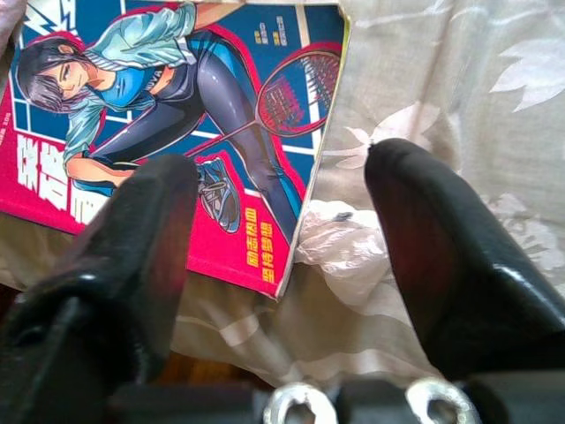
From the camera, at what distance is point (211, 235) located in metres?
0.186

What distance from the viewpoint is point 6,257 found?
248 millimetres

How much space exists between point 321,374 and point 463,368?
0.479 feet

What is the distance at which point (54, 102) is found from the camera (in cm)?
22.4

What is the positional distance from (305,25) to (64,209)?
0.576 ft

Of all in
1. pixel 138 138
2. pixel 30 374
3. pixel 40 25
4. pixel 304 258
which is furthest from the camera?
pixel 40 25

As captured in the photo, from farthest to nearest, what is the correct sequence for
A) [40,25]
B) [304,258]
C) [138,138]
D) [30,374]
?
[40,25], [138,138], [304,258], [30,374]

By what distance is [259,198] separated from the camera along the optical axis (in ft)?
0.602

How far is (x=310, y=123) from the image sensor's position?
0.183m

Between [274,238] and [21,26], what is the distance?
226mm

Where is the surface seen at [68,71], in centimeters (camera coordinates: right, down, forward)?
(-13.8, -8.9, 22.5)

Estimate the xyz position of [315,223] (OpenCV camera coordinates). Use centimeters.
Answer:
(1.7, 0.7, 17.8)

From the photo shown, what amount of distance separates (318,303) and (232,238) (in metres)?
0.057

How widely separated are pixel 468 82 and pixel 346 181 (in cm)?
8.3

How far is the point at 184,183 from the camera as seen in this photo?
0.083 m

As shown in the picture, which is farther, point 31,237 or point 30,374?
point 31,237

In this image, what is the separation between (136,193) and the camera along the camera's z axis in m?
0.067

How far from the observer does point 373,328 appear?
184 millimetres

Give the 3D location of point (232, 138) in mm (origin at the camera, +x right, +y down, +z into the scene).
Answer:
(-27, -39, 193)

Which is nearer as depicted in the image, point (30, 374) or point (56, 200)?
point (30, 374)

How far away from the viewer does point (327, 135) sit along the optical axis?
0.191 metres

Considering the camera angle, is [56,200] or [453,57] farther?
[56,200]

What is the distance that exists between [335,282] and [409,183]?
0.344 ft
